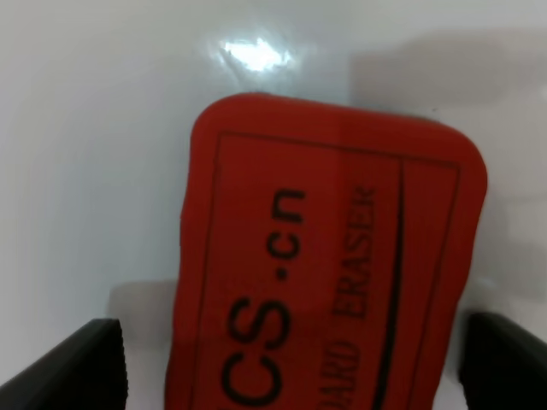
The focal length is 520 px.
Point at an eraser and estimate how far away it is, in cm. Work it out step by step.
Pixel: (325, 256)
Edges: (181, 247), (465, 283)
Size in the image = sqrt((465 - 181)^2 + (283 - 247)^2) = 286 px
Physical size ≈ 5.5 cm
Distance from the camera = focal length * physical size / size in the image = 520 * 5.5 / 286 = 10.0 cm
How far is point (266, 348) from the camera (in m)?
0.10
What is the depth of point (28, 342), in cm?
14.0
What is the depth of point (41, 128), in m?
0.12
